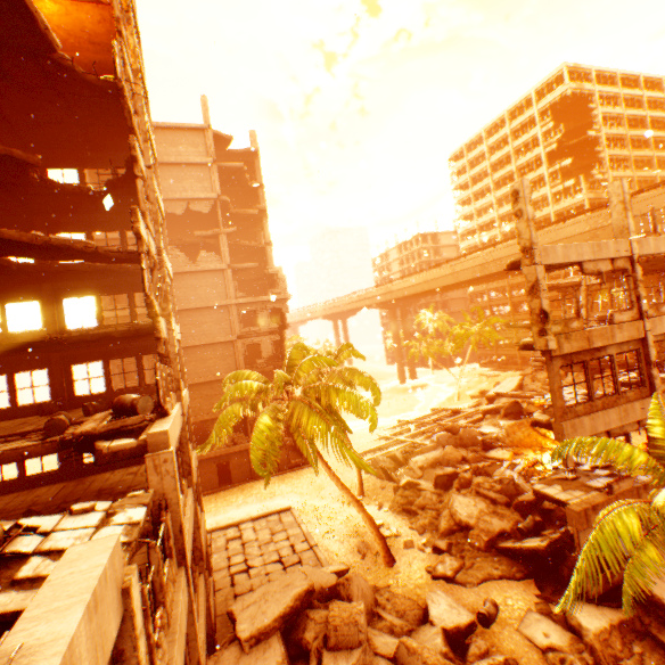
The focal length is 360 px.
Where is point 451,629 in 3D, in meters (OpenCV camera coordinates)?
(3.99, 9.99, 12.65)

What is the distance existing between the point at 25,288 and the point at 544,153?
62843 mm

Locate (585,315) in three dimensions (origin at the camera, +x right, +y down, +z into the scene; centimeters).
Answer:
(1901, -128, 2777)

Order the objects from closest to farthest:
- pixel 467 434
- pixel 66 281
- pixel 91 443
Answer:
pixel 91 443
pixel 66 281
pixel 467 434

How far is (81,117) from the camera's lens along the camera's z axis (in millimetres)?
14194

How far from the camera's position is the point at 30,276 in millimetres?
14411

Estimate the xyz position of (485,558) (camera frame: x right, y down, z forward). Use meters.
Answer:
(6.78, 10.02, 16.61)

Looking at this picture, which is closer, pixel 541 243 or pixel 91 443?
pixel 91 443

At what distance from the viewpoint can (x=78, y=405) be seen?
52.9 ft

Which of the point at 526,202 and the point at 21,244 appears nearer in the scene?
the point at 21,244

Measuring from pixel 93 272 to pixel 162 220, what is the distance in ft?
13.3

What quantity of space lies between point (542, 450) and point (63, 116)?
3234 centimetres

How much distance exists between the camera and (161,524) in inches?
303

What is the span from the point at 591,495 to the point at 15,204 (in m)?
24.9

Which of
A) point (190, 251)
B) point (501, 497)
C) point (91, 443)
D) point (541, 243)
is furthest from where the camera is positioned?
point (541, 243)

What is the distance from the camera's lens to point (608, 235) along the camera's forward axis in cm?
3278

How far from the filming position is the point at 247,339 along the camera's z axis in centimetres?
3188

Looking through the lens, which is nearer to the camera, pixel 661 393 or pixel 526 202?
pixel 526 202

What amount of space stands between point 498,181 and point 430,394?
39.2 m

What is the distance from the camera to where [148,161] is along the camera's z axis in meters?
12.9

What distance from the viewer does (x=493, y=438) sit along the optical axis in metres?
29.1

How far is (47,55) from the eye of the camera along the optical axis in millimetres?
10663

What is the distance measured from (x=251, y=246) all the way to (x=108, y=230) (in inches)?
805
